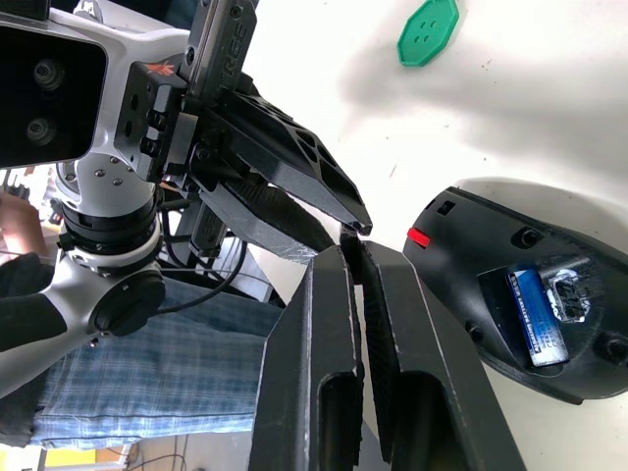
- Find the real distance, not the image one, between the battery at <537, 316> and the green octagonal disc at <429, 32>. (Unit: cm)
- 19.0 cm
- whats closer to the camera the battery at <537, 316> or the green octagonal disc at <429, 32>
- the battery
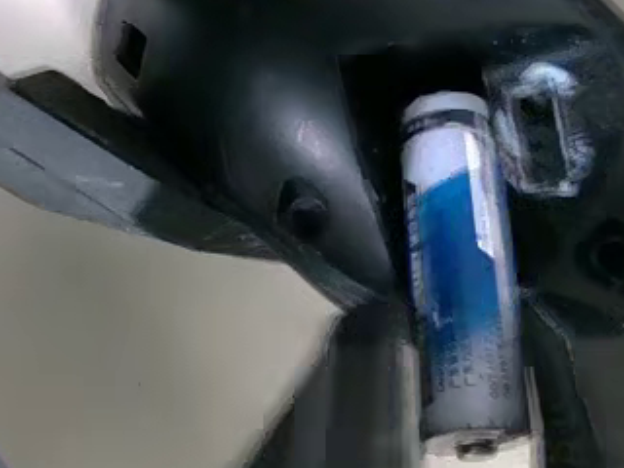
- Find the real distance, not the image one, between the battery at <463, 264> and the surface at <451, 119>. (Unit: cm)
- 2.2 cm
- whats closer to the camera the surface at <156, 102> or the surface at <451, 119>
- the surface at <451, 119>
